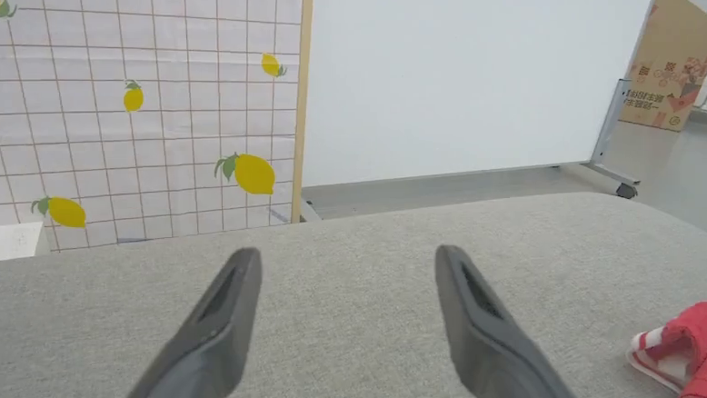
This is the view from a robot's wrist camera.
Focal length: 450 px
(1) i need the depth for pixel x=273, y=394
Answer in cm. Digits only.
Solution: 21.3
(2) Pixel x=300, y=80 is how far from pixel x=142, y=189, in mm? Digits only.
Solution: 355
